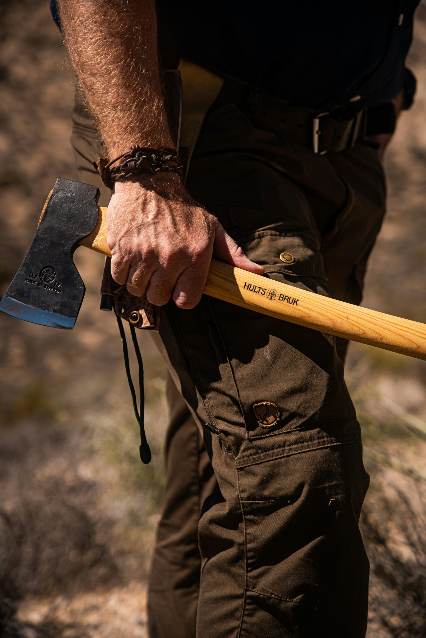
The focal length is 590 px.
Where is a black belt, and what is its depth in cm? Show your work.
Location: (307, 119)
Edges: (215, 101), (390, 132)
Apparent span = √((390 − 215)² + (132 − 101)²) = 178 px
Physical span ≈ 19.0 cm
Depth = focal length × physical span / apparent span = 590 × 19.0 / 178 = 63.0 cm
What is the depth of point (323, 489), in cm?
51.0
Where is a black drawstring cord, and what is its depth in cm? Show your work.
Location: (127, 365)
Edges: (113, 307), (147, 462)
Apparent span = √((147 − 113)² + (462 − 307)²) = 159 px
Physical span ≈ 16.4 cm
Depth = focal length × physical span / apparent span = 590 × 16.4 / 159 = 60.9 cm
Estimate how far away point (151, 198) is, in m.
0.517
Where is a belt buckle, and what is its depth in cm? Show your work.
Location: (317, 133)
Edges: (317, 153), (319, 113)
Apparent span = √((319 − 317)² + (153 − 113)²) = 40 px
Physical span ≈ 4.3 cm
Depth = focal length × physical span / apparent span = 590 × 4.3 / 40 = 63.4 cm
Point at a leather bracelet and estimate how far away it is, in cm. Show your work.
Location: (138, 164)
Edges: (96, 170), (178, 158)
Apparent span = √((178 − 96)² + (170 − 158)²) = 83 px
Physical span ≈ 7.3 cm
Depth = focal length × physical span / apparent span = 590 × 7.3 / 83 = 51.9 cm
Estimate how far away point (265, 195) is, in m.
0.574
